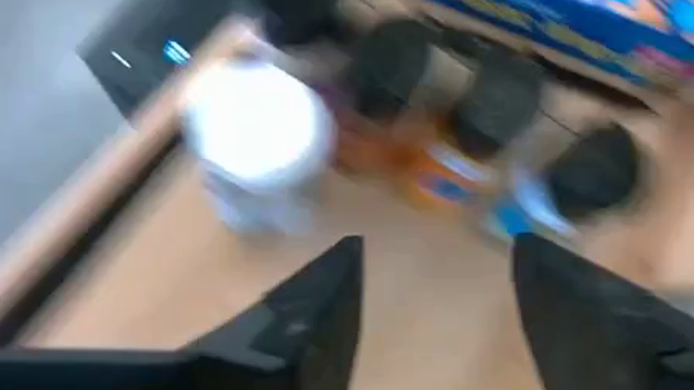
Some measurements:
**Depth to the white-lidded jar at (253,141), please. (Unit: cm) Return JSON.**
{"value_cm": 18.0}

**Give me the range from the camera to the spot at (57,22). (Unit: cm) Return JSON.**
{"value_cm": 117.8}

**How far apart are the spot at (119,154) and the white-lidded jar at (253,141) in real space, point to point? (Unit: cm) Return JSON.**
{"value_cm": 16.9}

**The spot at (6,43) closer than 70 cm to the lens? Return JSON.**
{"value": false}

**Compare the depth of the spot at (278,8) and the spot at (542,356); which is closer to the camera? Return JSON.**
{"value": "spot at (542,356)"}

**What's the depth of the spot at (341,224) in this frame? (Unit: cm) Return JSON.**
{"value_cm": 28.7}

